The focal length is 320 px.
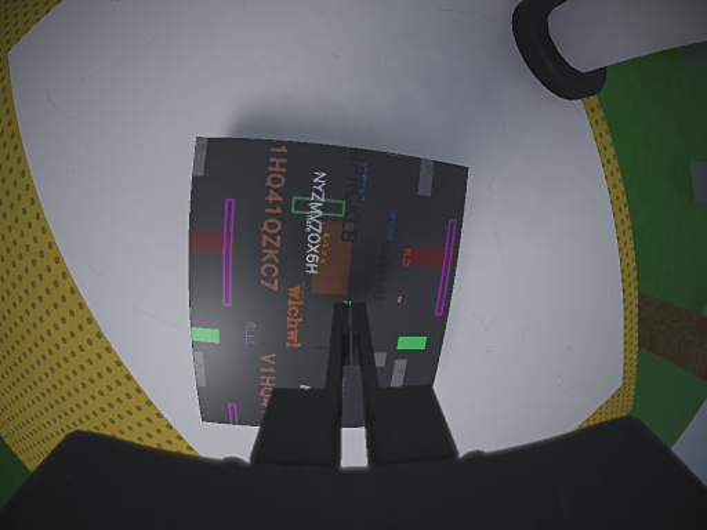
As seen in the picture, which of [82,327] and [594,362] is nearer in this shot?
[82,327]

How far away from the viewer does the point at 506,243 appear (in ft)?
0.641

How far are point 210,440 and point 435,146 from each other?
0.244m

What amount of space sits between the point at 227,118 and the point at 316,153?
0.066 metres

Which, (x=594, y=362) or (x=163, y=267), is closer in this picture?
(x=163, y=267)

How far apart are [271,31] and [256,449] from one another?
0.634ft

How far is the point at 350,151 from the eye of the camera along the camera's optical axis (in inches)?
5.14

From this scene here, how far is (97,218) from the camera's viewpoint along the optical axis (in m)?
0.147

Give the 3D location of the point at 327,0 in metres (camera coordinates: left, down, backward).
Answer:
(0.015, -0.157, -0.145)

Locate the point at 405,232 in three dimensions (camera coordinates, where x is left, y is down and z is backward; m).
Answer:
(-0.023, -0.015, -0.142)

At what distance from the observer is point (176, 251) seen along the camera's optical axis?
0.161 m

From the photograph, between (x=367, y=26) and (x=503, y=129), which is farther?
(x=503, y=129)

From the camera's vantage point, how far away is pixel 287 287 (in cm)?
13.8

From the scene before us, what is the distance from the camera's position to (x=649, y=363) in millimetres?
1455

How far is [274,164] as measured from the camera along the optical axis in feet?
0.414

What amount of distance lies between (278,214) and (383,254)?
49mm

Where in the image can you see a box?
(311, 257)

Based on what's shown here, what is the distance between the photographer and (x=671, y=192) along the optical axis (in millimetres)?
1201
